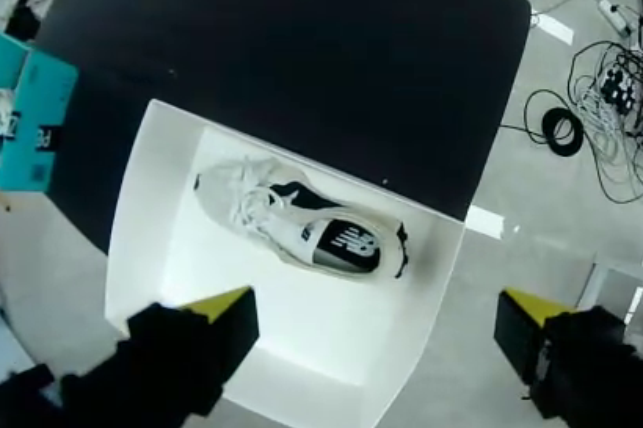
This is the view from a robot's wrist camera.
How far back from the lens is the shoe located at (264, 201)? Roughly 37.2cm from the viewpoint.
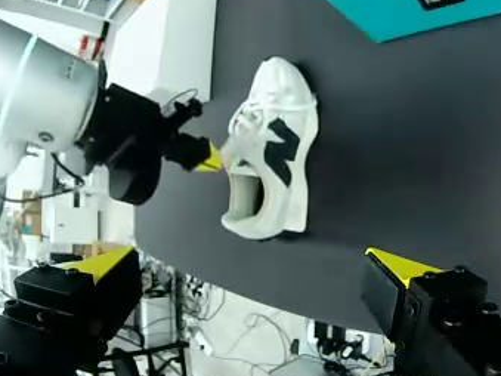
How far back from the lens is the white sneaker located at (272, 131)? Roughly 45.3cm from the viewpoint.
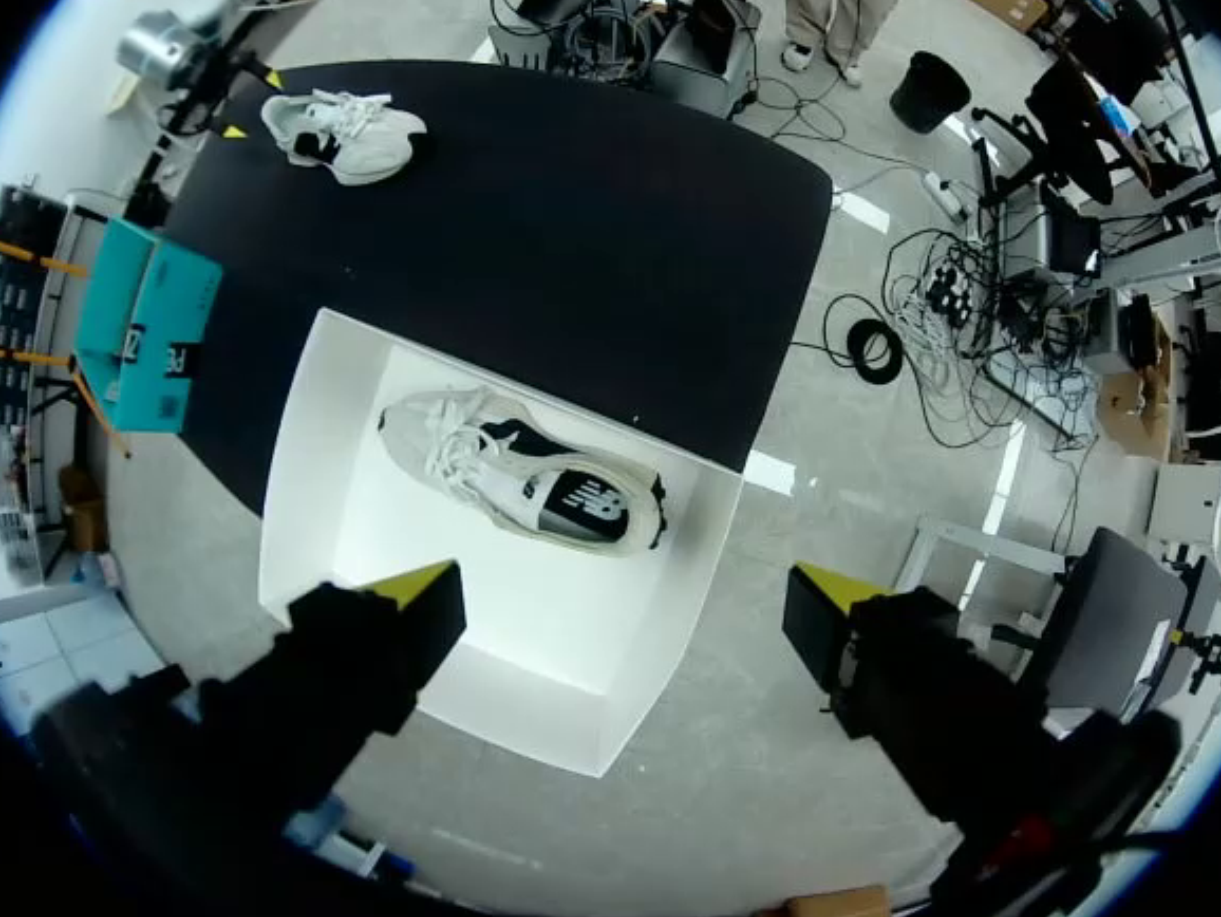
How far back from the lens is the shoe located at (472, 444)? Roughly 37.3cm from the viewpoint.
